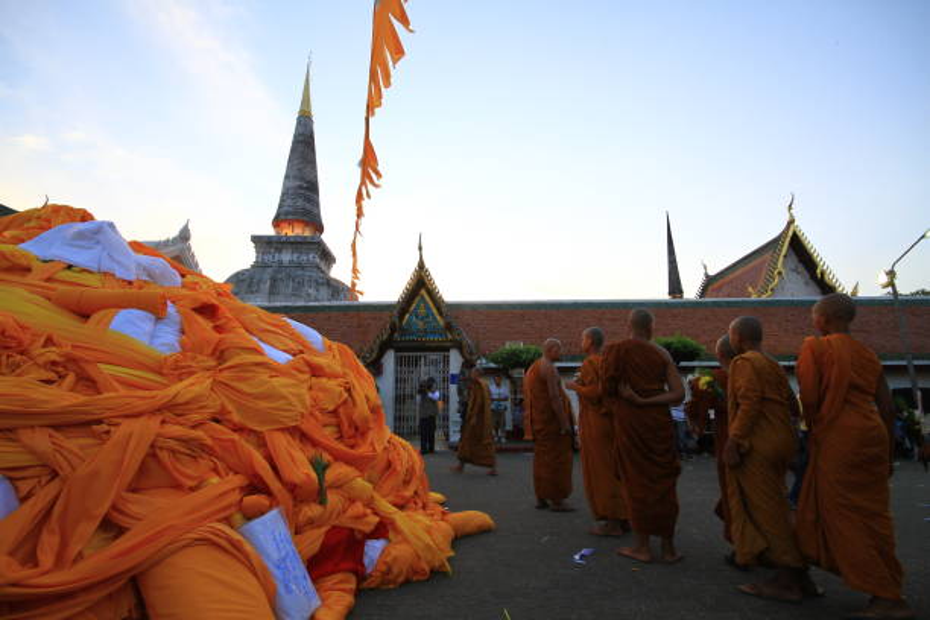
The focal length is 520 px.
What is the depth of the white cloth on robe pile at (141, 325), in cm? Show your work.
Opposite edges: (109, 328), (181, 328)
Physical size ≈ 37.6 cm
Size in pixels = 181 − 109 = 72 px
Distance = focal length × physical size ÷ size in pixels = 520 × 37.6 ÷ 72 = 271.6 cm
